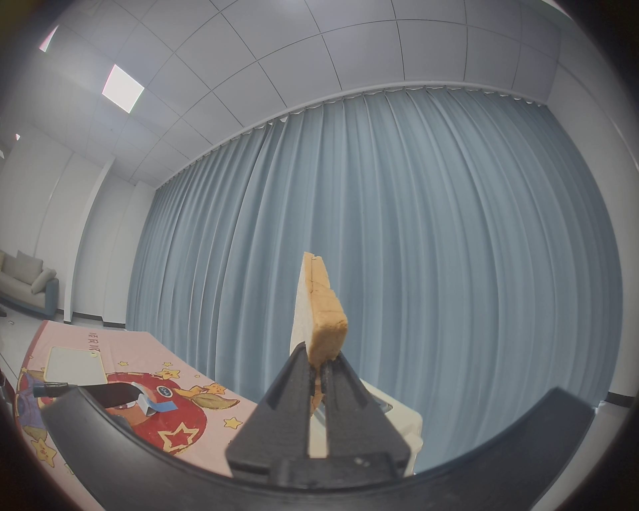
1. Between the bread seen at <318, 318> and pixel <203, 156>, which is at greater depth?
Pixel <203, 156>
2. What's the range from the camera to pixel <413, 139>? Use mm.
902 mm
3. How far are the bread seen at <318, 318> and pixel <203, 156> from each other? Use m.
2.980 m
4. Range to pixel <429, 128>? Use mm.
875 mm
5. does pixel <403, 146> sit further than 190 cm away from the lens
No
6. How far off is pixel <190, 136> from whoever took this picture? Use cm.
167.4 cm
